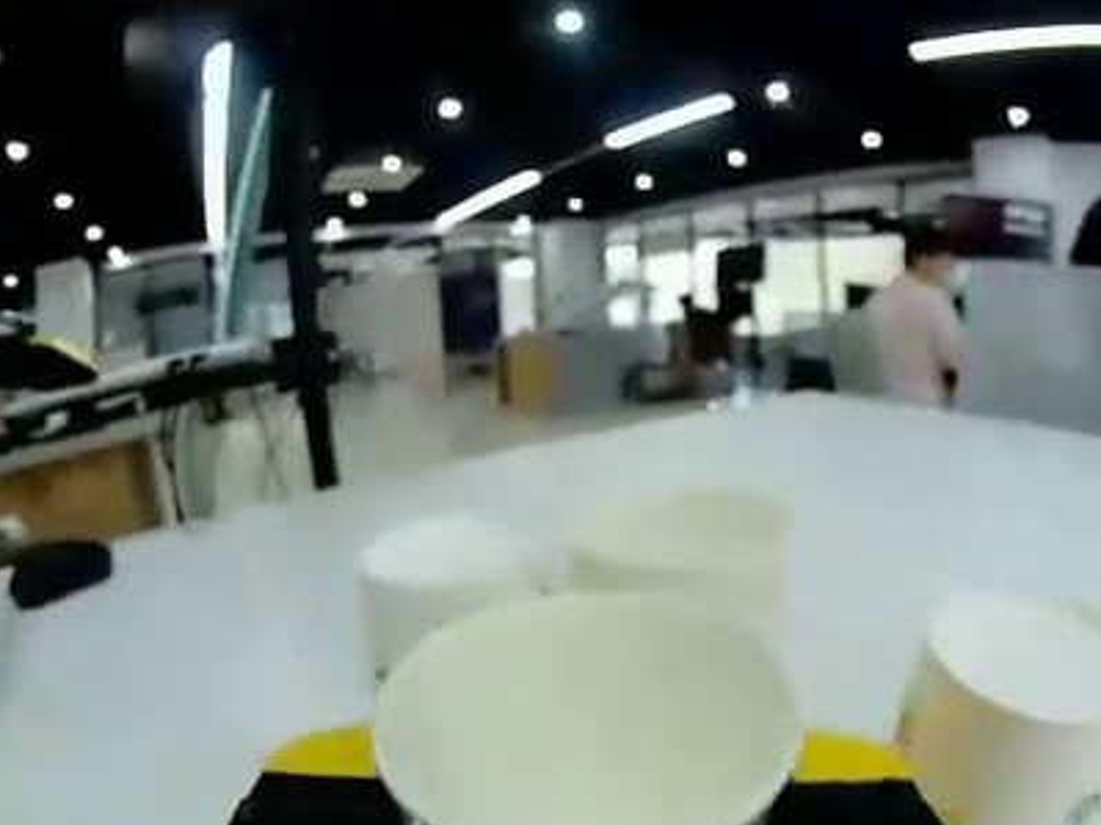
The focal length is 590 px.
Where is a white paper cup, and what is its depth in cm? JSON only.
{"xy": [707, 544], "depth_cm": 16.6}
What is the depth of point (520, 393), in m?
5.661
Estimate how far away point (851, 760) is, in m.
0.086
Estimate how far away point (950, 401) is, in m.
1.693
